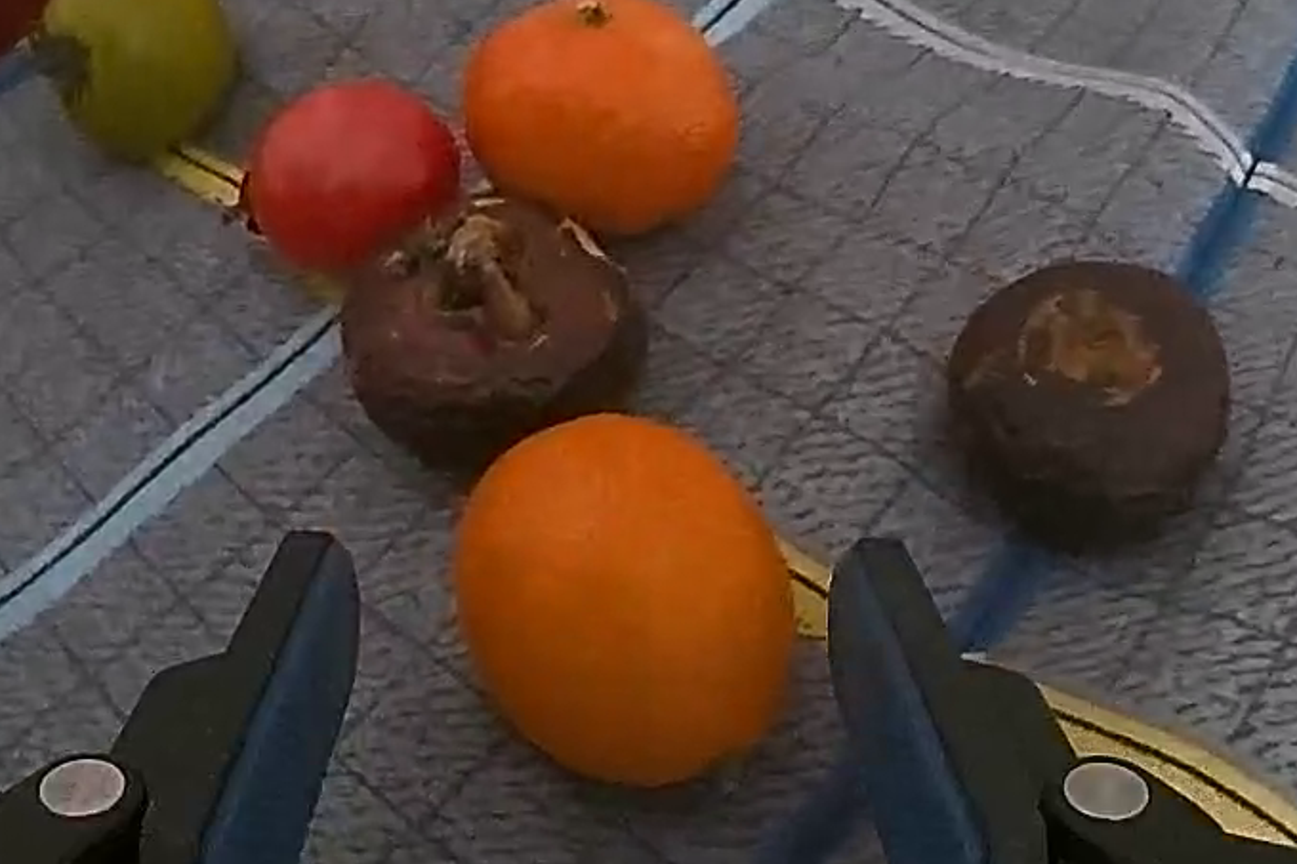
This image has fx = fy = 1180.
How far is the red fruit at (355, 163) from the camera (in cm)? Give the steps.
Physical size ~ 3.2 cm
Opposite edges: (253, 226), (436, 115)
Apparent size = sqrt((436 - 253)**2 + (226 - 115)**2) = 214 px
Depth = focal length * physical size / apparent size = 1180 * 3.2 / 214 = 17.6 cm
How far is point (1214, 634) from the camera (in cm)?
12.5
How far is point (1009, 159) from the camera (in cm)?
18.5
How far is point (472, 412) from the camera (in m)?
0.143
